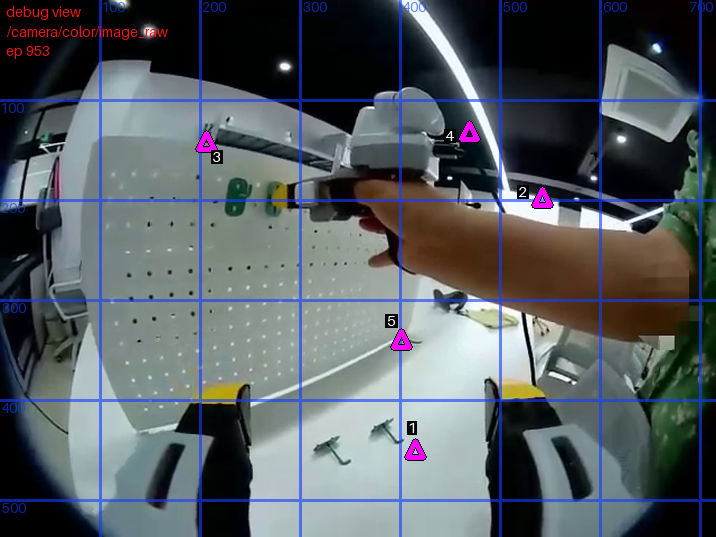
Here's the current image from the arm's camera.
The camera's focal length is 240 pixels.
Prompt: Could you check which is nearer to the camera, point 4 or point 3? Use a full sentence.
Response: Checking point 4 against point 3, the one with less depth is point 3.

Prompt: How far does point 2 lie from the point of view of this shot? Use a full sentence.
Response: From the viewpoint of this photo, point 2 is 4.235 m away.

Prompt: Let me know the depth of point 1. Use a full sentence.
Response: The distance from the camera to point 1 comes out to 0.279 m.

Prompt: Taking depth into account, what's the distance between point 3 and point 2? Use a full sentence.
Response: As the crow flies, point 3 to point 2 is 6.374 m.

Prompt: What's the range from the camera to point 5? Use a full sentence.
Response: From the look of it, point 5 is 0.664 m from the camera.

